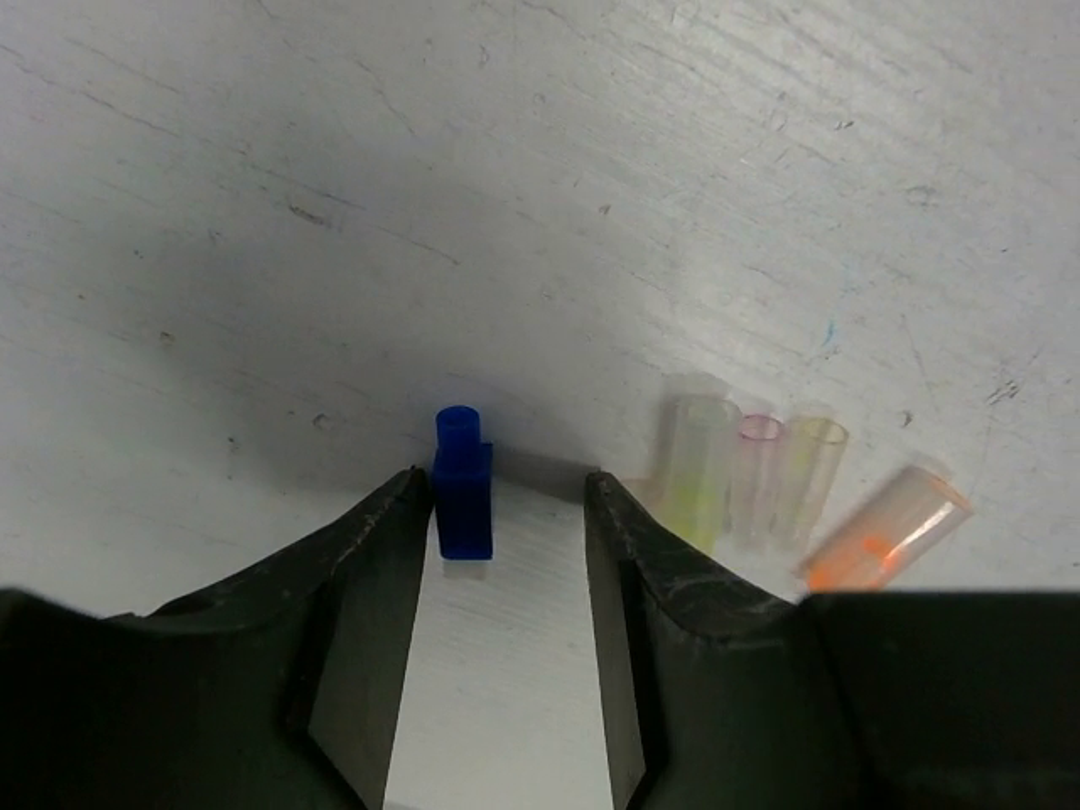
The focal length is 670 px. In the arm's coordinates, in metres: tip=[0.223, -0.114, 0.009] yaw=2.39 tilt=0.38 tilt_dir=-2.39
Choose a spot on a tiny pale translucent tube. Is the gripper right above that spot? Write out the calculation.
Tiny pale translucent tube: at (692, 507)
Spot straight below the gripper: (503, 482)
Gap right in the image ≈ 0.044 m
Gap up in the image ≈ -0.007 m
Image right, in the arm's axes = (cos(yaw), sin(yaw)) = (cos(2.39), sin(2.39)) = (-0.731, 0.683)
Image up, in the arm's axes = (-sin(yaw), cos(yaw)) = (-0.683, -0.731)
Move = gap right * image right + gap up * image up = 0.044 * (-0.731, 0.683) + (-0.007) * (-0.683, -0.731) = (-0.027, 0.035) m
New position = tip + move = (0.223, -0.114) + (-0.027, 0.035) = (0.196, -0.079) m
Distance to move = sqrt((-0.027)^2 + 0.035^2) = 0.044 m
Lined up (within 0.02 m)? 0.044 >= 0.02, so no
